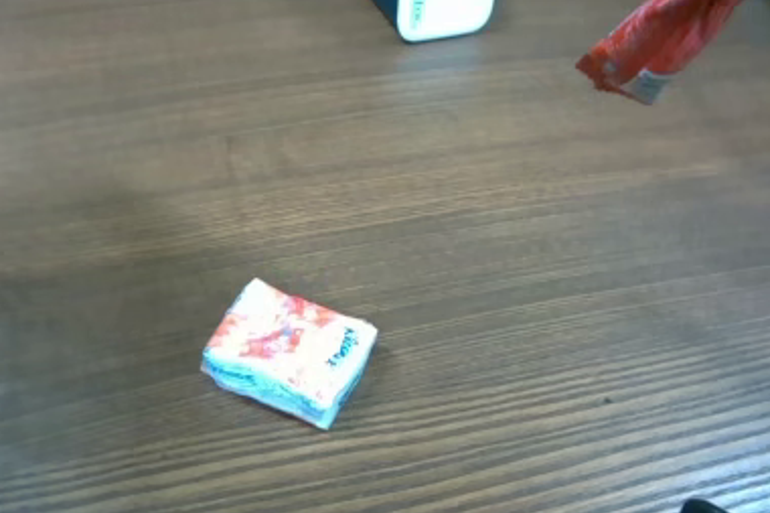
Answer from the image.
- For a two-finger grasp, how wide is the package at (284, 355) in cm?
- 7.1 cm
